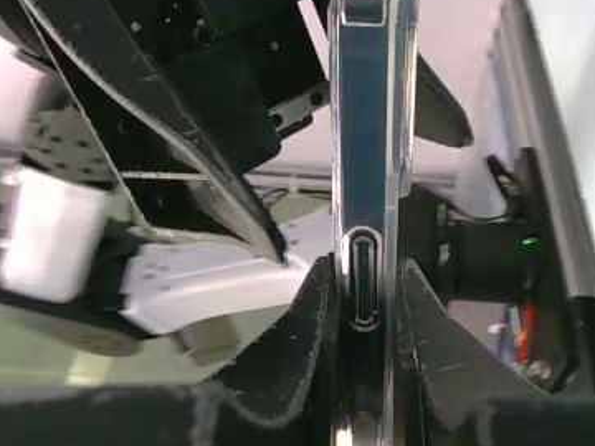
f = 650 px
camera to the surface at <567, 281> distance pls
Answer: 15.9 in
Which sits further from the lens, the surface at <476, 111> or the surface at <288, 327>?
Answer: the surface at <476, 111>
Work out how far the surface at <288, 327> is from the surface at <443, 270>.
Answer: 14.6 in
